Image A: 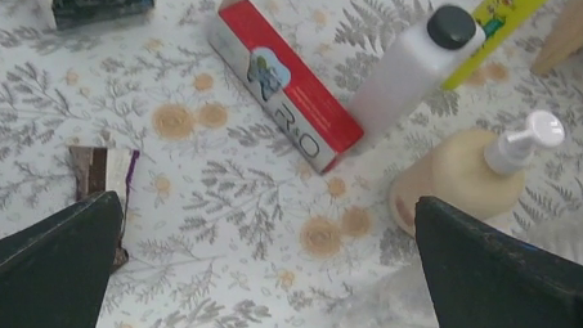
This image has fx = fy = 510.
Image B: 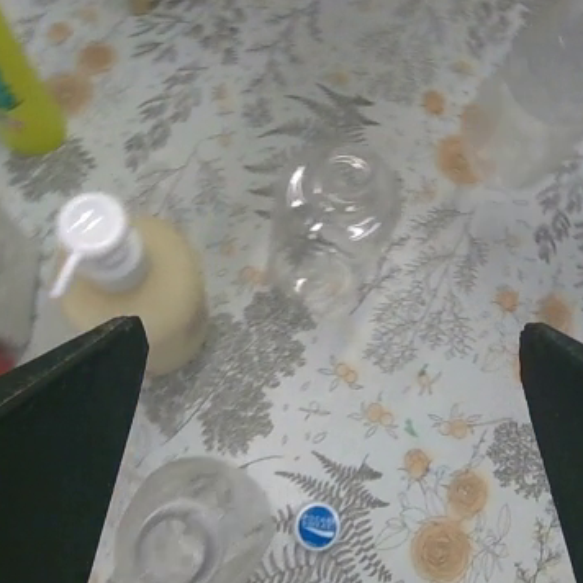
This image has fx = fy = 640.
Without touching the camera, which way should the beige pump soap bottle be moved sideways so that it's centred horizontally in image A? left
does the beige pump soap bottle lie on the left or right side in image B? left
